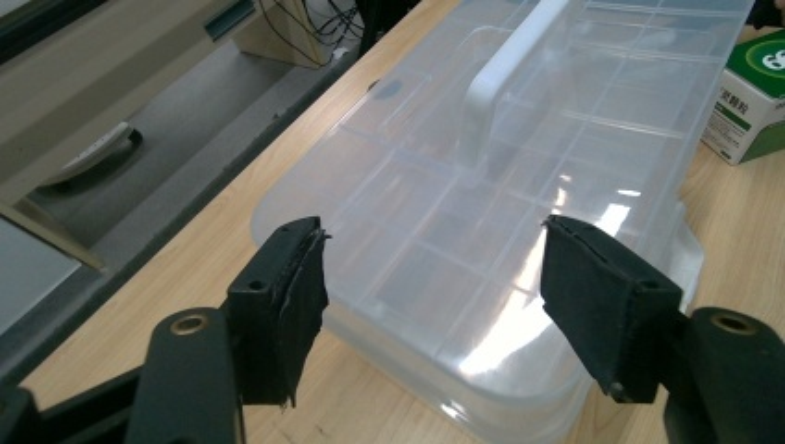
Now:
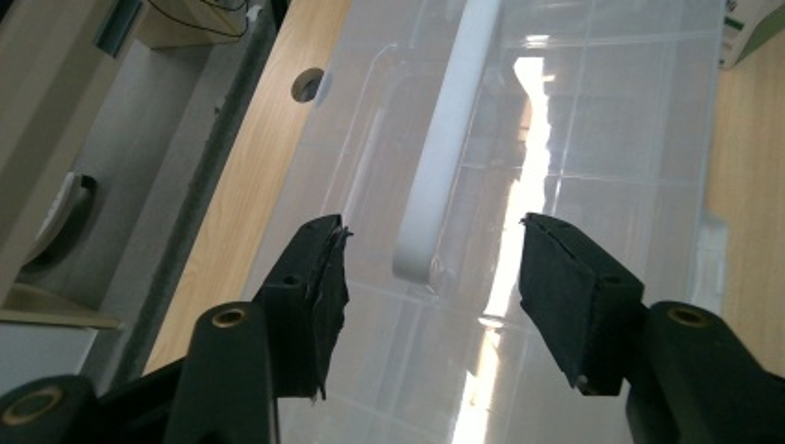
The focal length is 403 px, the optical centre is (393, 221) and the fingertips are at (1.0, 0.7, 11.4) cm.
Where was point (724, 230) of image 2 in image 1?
[701, 258]
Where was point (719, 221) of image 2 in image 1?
[698, 249]
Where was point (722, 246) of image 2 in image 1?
[697, 270]
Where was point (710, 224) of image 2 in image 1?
[690, 251]
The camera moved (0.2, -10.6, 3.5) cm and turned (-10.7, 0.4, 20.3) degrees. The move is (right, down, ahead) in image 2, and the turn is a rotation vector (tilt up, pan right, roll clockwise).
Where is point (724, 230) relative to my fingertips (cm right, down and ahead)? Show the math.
In image 1: (701, 258)
Lens distortion: small
Without the rotation = (701, 258) rotated by (10.7, -0.4, -20.3) degrees = (685, 73)
Shift in y = 73 - 230 = -157 px
Pixels from centre = 73 - 221 = -148 px
Depth = (focal length * move down - pixels from centre * move ahead) / shift = (403 * (-10.6) - (-148) * 3.5) / (-157) = (-4271.8 - (-518)) / (-157) = -3753.8 / (-157) = 23.9 cm
Right of the camera ≈ 19.9 cm
Down from the camera ≈ 0.5 cm
From the fingertips = (right, down, depth) - fingertips = (19.9, 0.5, 23.9) - (1.0, 0.7, 11.4) = (18.9, -0.2, 12.5) cm
Would the fingertips close on that exact spot? no
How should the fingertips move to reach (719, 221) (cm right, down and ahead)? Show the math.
In image 1: (698, 249)
Lens distortion: small
Without the rotation = (698, 249) rotated by (10.7, -0.4, -20.3) degrees = (680, 65)
Shift in y = 65 - 221 = -156 px
Pixels from centre = 65 - 221 = -156 px
Depth = (focal length * move down - pixels from centre * move ahead) / shift = (403 * (-10.6) - (-156) * 3.5) / (-156) = (-4271.8 - (-546)) / (-156) = -3725.8 / (-156) = 23.9 cm
Right of the camera ≈ 19.6 cm
Down from the camera ≈ 0.0 cm
From the fingertips = (right, down, depth) - fingertips = (19.6, 0.0, 23.9) - (1.0, 0.7, 11.4) = (18.6, -0.7, 12.5) cm
Would the fingertips close on that exact spot? no
